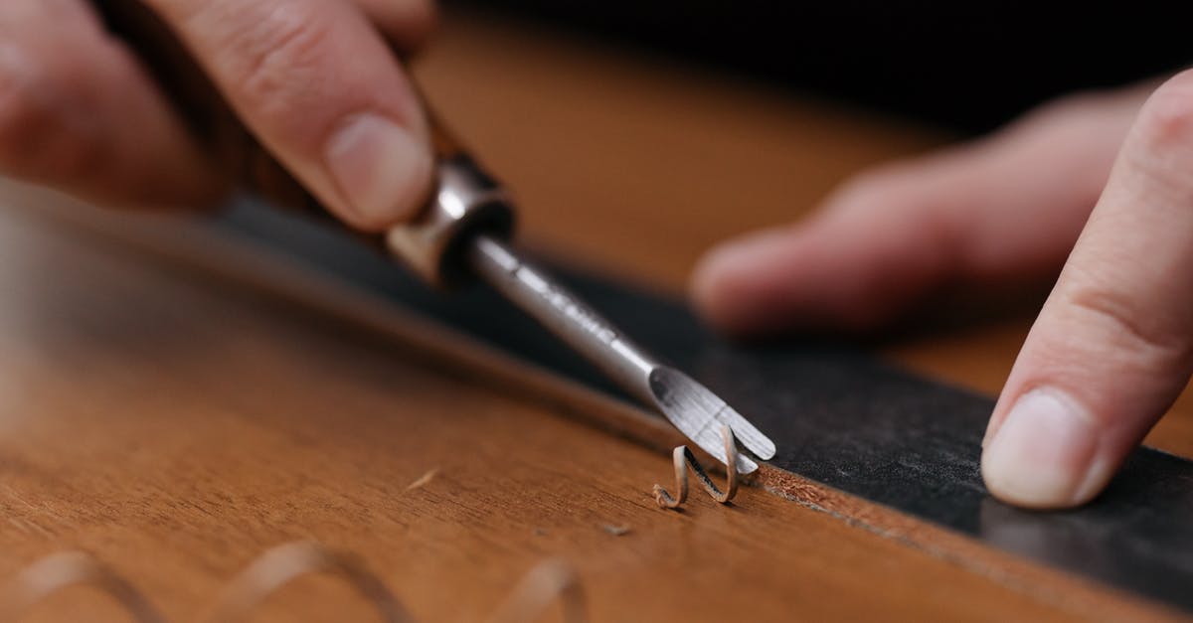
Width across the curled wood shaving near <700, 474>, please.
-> 0.8 centimetres
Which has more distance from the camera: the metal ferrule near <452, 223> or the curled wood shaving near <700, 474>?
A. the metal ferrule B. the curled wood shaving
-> A
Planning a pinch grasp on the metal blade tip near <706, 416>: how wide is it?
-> 0.6 centimetres
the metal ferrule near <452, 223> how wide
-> 1.6 centimetres
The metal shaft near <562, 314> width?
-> 0.5 centimetres
